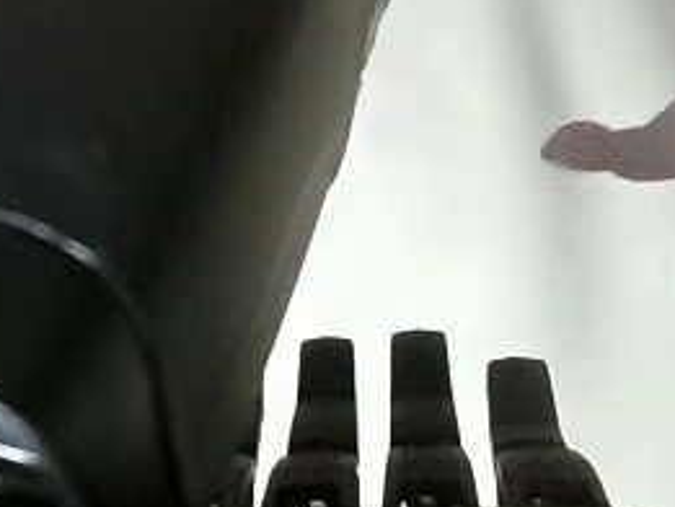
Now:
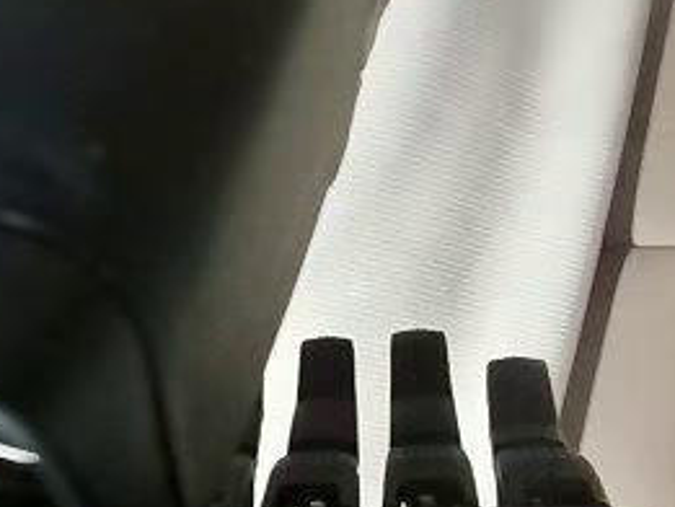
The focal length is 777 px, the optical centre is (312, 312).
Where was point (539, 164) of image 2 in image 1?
out of view
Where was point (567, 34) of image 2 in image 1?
out of view
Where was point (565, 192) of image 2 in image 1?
out of view
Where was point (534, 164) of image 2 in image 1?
out of view
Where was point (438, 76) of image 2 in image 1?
out of view
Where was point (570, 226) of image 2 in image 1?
out of view
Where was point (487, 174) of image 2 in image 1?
out of view
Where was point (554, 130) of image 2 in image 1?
out of view
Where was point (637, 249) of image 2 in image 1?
out of view
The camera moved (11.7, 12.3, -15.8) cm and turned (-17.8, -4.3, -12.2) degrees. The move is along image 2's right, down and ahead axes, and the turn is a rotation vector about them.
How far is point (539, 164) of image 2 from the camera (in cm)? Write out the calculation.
In image 1: out of view, so can't triangulate
Depth ≈ 47.7 cm
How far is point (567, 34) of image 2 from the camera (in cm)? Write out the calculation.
In image 1: out of view, so can't triangulate
Depth ≈ 47.6 cm
